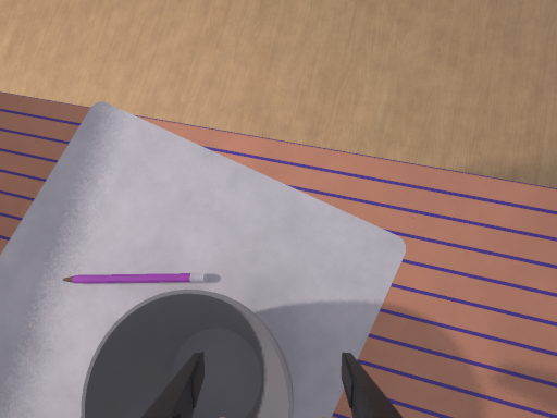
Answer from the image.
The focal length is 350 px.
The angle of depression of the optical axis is 75°.
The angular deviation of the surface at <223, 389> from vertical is 90°.
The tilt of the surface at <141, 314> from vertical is 10°.
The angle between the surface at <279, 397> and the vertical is 29°.
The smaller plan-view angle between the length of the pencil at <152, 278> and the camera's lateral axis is 1°.
